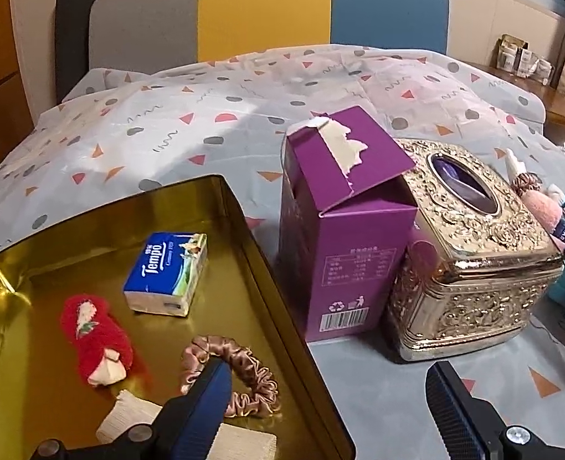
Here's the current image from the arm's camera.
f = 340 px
[request] From the camera's point of view, is the spot at pixel (493,286) more than 31 centimeters away? Yes or no?
[reply] no
[request] Relative to the camera, is the spot at pixel (420,25) farther off than the tissue pack located at (167,273)? Yes or no?
[reply] yes
[request] Let me know whether the spot at pixel (319,173) is farther from the camera than 10 centimeters. Yes or no?
[reply] yes
[request] Along the viewing direction, how far away is the spot at pixel (359,236) (centimeters)?
[reply] 18.1 centimeters
